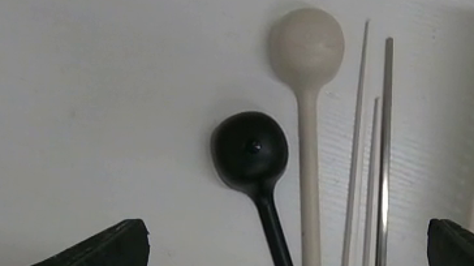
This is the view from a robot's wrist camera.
Compared with the jaws, the glossy black spoon located at (x=275, y=244) is off to the left.
The side-to-side move that centers the gripper on the matte beige spoon located at (x=309, y=134) is 1.0 centimeters to the right.
To center on the grey metal chopstick located at (x=380, y=234), the arm must translate right.
The forward distance from the fingertips along the gripper's axis to the grey metal chopstick located at (x=380, y=234) is 8.9 centimeters.
